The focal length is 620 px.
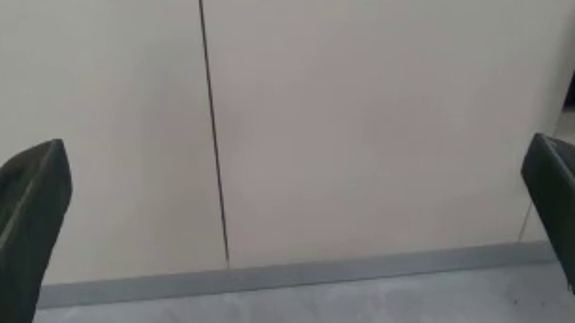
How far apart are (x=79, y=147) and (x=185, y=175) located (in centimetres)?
12.7

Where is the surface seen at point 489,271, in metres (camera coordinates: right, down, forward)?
(0.322, 0.177, 0.984)

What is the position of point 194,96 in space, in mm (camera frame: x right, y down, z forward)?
(-102, -70, 663)

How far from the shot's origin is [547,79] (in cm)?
71.8

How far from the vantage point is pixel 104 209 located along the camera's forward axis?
2.453ft

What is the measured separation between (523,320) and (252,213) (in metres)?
0.451

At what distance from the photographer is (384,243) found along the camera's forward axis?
0.870 m

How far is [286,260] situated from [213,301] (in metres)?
0.162

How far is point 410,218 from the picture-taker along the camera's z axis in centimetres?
84.1

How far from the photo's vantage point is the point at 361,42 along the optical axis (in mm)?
650

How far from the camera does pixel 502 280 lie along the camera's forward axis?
97.1cm

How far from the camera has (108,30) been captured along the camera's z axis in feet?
1.960

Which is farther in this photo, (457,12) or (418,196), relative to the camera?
(418,196)

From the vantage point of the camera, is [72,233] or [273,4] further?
[72,233]

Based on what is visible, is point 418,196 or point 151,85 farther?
point 418,196

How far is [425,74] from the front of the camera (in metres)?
0.689

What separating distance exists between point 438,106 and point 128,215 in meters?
0.401
